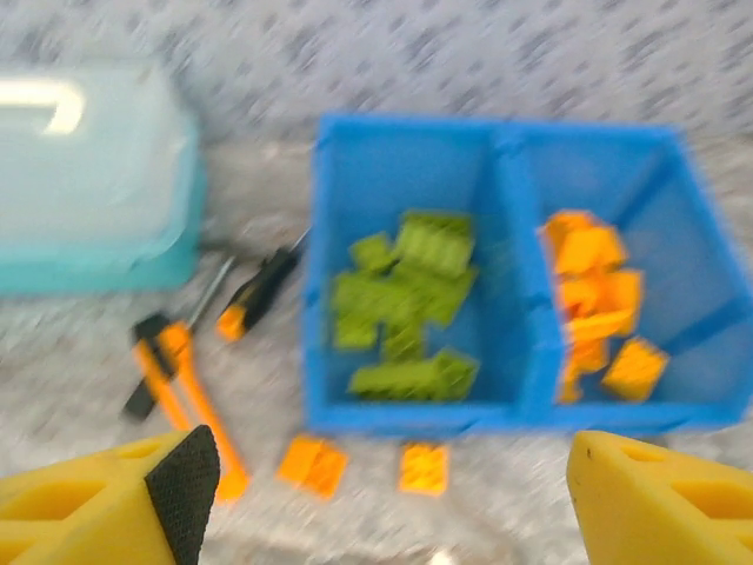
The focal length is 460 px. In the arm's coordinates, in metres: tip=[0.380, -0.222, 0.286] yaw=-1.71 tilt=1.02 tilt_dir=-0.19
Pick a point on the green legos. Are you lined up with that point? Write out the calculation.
Green legos: pixel (407, 301)
Where the gripper would land if lowered vertically: (354, 542)
Offset right in the image: about 0.035 m
Offset up in the image: about 0.168 m
Image right, in the arm's axes = (cos(yaw), sin(yaw)) = (cos(-1.71), sin(-1.71)) = (-0.139, -0.990)
Image up, in the arm's axes = (-sin(yaw), cos(yaw)) = (0.990, -0.139)
Move = offset right * image right + offset up * image up = 0.035 * (-0.139, -0.990) + 0.168 * (0.990, -0.139) = (0.161, -0.058) m
New position = tip + move = (0.380, -0.222) + (0.161, -0.058) = (0.541, -0.280) m
Distance to move = sqrt(0.161^2 + (-0.058)^2) = 0.171 m
Lined up (within 0.02 m)? 0.171 >= 0.02, so no
